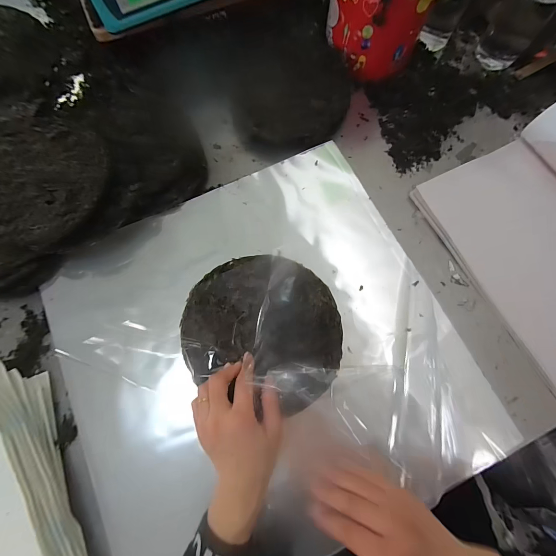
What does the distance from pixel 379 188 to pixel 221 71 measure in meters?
0.349

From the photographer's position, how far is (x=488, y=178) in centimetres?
47.3

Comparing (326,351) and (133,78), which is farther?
(133,78)

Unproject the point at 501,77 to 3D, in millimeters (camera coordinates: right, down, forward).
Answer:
(406, -363, 521)

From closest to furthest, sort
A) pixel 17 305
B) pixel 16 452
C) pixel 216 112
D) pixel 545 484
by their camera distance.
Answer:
pixel 16 452 → pixel 17 305 → pixel 216 112 → pixel 545 484

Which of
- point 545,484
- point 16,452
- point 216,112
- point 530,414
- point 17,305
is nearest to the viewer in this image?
point 16,452

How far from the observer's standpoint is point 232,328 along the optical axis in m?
0.368

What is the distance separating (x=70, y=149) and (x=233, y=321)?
0.332m

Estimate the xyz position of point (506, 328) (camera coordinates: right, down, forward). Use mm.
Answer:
(325, 72, 409)

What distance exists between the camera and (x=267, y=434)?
1.017 feet

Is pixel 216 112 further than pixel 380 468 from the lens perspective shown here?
Yes

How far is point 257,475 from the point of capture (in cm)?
29.7

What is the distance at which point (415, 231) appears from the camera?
0.450 meters

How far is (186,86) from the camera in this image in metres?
0.502

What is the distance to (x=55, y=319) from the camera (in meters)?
0.409

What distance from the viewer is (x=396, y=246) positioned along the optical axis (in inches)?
16.96

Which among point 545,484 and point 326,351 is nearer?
point 326,351

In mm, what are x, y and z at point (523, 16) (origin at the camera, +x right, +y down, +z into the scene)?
(439, -468, 515)

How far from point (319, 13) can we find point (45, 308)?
0.679 meters

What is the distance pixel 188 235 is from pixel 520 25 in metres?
0.703

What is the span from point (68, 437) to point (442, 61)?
0.852 metres

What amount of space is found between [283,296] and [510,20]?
67.5cm

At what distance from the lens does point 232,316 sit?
369 millimetres
